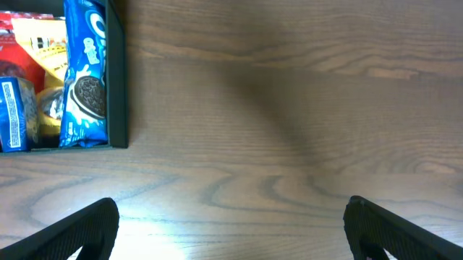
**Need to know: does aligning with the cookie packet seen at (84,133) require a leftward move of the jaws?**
yes

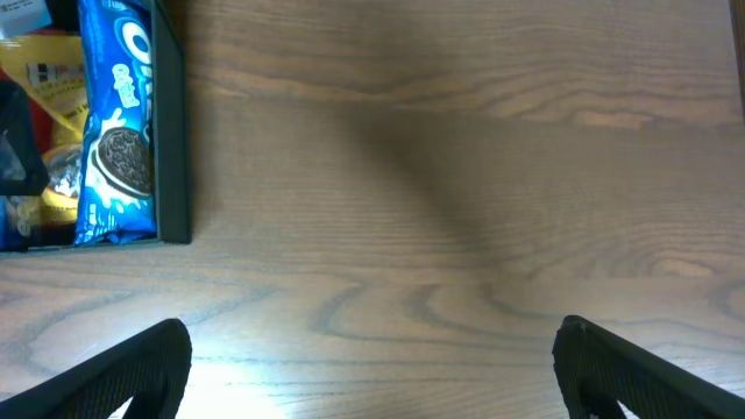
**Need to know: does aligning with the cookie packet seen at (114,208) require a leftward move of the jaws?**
yes

